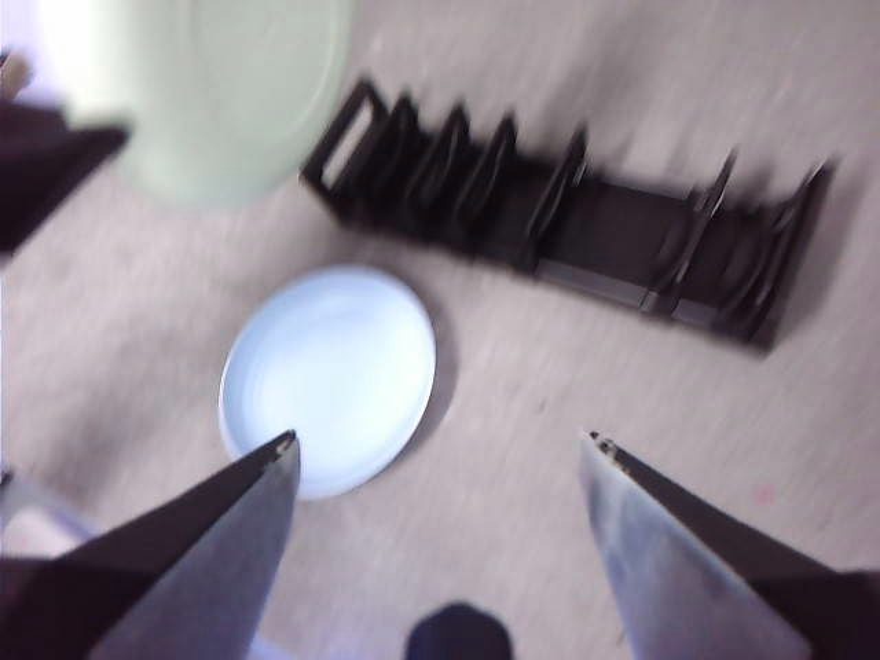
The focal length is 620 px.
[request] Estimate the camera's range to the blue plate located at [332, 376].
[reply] About 54.7 cm from the camera.
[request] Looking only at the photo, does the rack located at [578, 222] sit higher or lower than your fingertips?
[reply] In the photo, the rack located at [578, 222] appears higher than the fingertips.
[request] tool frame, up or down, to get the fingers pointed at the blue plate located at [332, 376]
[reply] You'd move down.
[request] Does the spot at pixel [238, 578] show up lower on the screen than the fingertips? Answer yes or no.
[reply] Yes.
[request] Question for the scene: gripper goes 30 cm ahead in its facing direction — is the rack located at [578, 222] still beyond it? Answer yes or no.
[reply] Yes
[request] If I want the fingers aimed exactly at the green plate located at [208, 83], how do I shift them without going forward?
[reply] Go 12.6 cm left and 7.4 cm up.
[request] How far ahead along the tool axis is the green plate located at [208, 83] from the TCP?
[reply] About 23.5 cm.
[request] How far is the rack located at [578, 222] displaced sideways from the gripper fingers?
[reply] Close to 11.0 cm right.
